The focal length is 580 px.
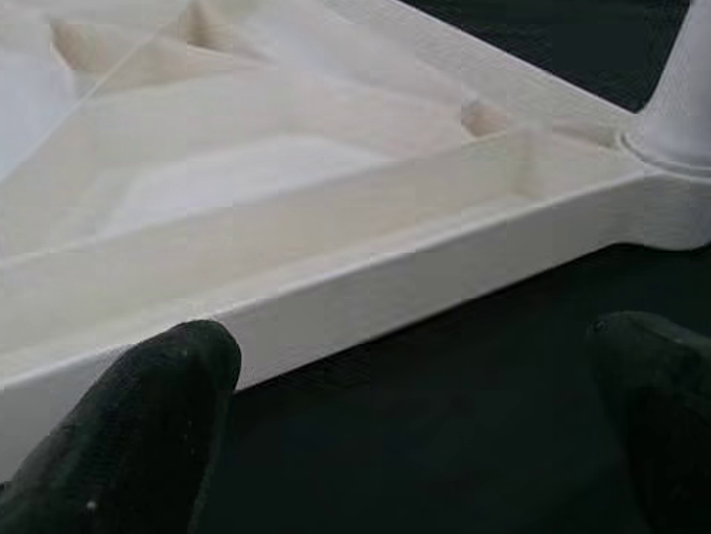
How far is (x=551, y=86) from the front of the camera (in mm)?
299

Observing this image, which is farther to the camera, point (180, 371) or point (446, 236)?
point (446, 236)

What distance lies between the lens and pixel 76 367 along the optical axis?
0.14 meters

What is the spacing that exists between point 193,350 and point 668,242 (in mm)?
241

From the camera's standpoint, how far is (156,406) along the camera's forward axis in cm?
7.2

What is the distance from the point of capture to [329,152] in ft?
0.97

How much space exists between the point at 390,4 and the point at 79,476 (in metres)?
0.40

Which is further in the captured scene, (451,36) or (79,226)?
(451,36)

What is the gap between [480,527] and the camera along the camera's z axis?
0.17m

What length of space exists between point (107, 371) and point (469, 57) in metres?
0.31

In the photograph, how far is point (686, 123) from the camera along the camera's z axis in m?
0.24

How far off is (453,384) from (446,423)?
0.053 feet

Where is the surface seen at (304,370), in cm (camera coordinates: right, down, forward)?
(-1.7, 3.6, 20.0)

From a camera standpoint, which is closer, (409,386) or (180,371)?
(180,371)

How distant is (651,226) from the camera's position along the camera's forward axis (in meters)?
0.25

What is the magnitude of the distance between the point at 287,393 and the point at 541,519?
3.43 inches

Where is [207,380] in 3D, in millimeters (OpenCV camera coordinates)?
(-21, 16, 84)

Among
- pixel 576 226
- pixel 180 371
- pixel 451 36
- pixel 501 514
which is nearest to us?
pixel 180 371

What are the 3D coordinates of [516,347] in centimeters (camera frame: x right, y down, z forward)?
(6.0, 3.0, 21.6)

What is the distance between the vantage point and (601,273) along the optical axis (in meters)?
0.25

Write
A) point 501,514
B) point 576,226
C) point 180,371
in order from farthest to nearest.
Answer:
point 576,226 > point 501,514 > point 180,371

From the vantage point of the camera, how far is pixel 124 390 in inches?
2.84

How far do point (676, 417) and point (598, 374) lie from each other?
2.3 cm
